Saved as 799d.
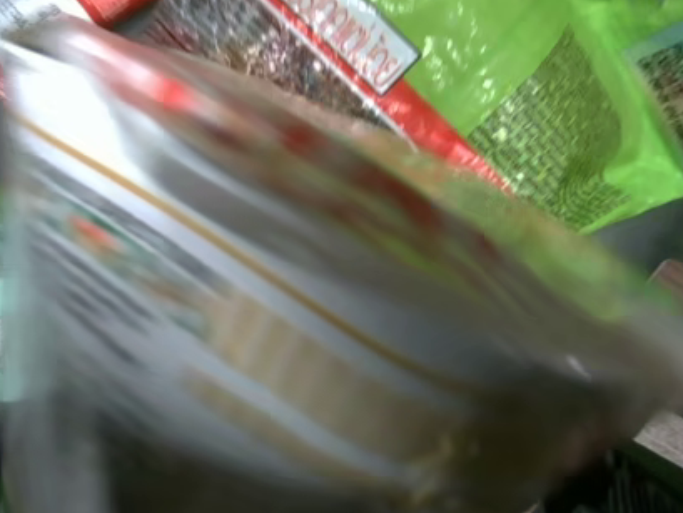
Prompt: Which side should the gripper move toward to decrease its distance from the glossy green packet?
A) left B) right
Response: B)

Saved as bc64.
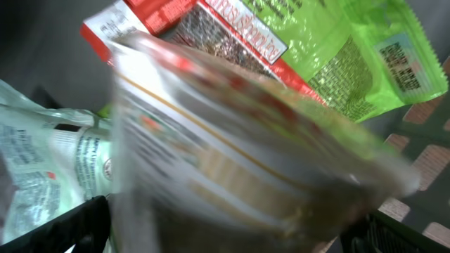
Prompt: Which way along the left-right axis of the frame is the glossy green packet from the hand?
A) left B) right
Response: B)

